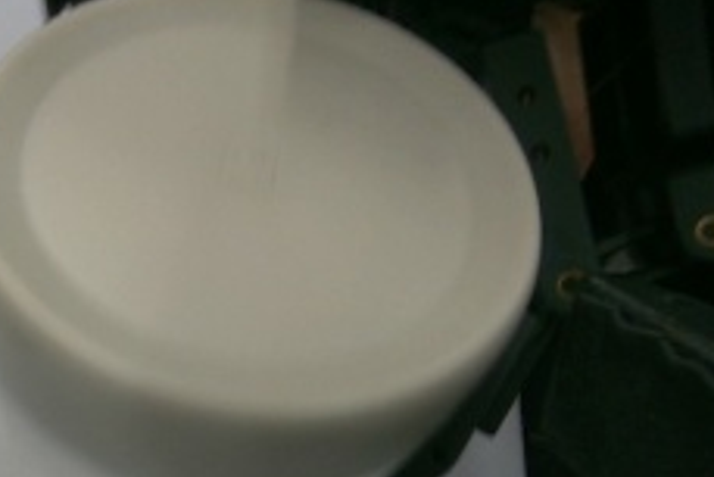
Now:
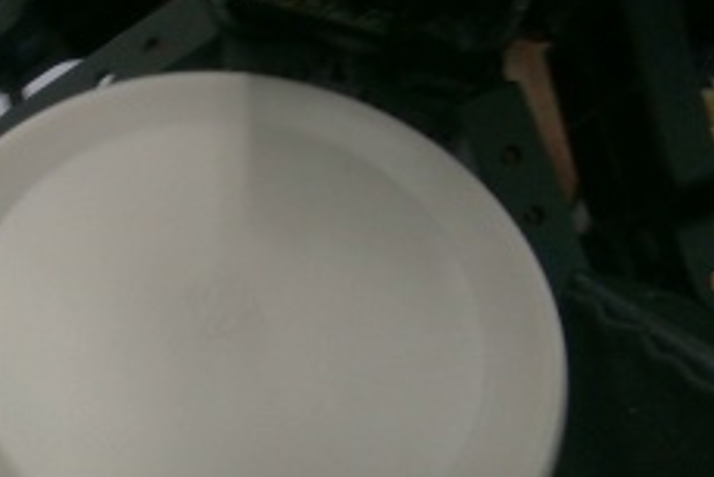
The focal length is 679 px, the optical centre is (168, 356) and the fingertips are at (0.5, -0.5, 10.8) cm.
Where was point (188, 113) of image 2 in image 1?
[241, 15]
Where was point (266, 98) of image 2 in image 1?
[312, 8]
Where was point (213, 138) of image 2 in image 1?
[261, 36]
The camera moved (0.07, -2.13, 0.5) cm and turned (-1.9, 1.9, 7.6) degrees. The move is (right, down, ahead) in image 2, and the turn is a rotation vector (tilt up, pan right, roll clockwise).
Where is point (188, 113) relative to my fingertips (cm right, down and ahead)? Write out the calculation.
In image 1: (241, 15)
Lens distortion: small
With the camera's turn undone = (241, 15) rotated by (1.9, -1.9, -7.6) degrees = (172, -18)
Parallax in y = -18 - 113 = -131 px
Pixels from centre = -18 - 356 = -374 px
Depth = (focal length × move down - pixels from centre × move ahead) / parallax = (679 × (-2.13) - (-374) × 0.5) / (-131) = (-1446.27 - (-187)) / (-131) = -1259.27 / (-131) = 9.6 cm
Right of the camera = (x - centre x) × depth / focal length = (188 - 168) × 9.6 / 679 = 0.3 cm
Down from the camera = (y - centre y) × depth / focal length = (113 - 356) × 9.6 / 679 = -3.4 cm
From the fingertips = (right, down, depth) - fingertips = (0.3, -3.4, 9.6) - (0.5, -0.5, 10.8) = (-0.2, -2.9, -1.2) cm
Would closing now pinch that exact spot? no
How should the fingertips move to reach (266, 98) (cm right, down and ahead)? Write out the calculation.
In image 1: (312, 8)
Lens distortion: small
With the camera's turn undone = (312, 8) rotated by (1.9, -1.9, -7.6) degrees = (242, -34)
Parallax in y = -34 - 98 = -132 px
Pixels from centre = -34 - 356 = -390 px
Depth = (focal length × move down - pixels from centre × move ahead) / parallax = (679 × (-2.13) - (-390) × 0.5) / (-132) = (-1446.27 - (-195)) / (-132) = -1251.27 / (-132) = 9.5 cm
Right of the camera = (x - centre x) × depth / focal length = (266 - 168) × 9.5 / 679 = 1.4 cm
Down from the camera = (y - centre y) × depth / focal length = (98 - 356) × 9.5 / 679 = -3.6 cm
From the fingertips = (right, down, depth) - fingertips = (1.4, -3.6, 9.5) - (0.5, -0.5, 10.8) = (0.9, -3.1, -1.3) cm
Would closing now pinch that exact spot? no
